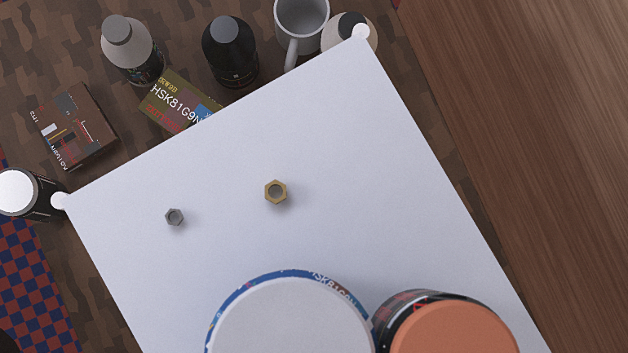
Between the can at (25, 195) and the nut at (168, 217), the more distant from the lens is the can.
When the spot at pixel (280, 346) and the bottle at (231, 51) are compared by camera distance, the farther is the bottle at (231, 51).
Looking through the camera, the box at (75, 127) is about 996 millimeters away.
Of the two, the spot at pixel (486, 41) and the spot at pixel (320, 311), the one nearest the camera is the spot at pixel (320, 311).
